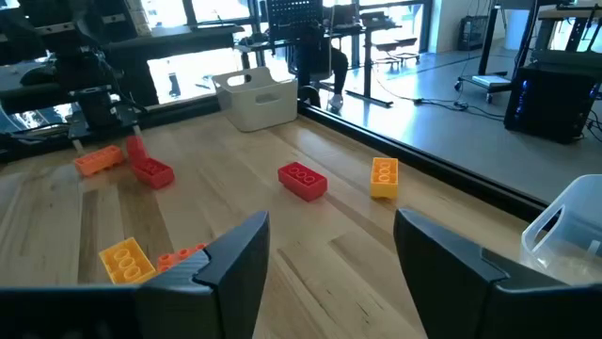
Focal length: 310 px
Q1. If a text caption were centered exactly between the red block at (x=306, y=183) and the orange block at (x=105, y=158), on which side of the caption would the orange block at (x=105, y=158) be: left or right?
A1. left

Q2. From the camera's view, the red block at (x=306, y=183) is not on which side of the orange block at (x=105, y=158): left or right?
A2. left

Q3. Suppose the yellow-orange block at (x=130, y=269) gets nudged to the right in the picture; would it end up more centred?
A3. yes

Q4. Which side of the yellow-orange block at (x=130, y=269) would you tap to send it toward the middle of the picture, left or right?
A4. left

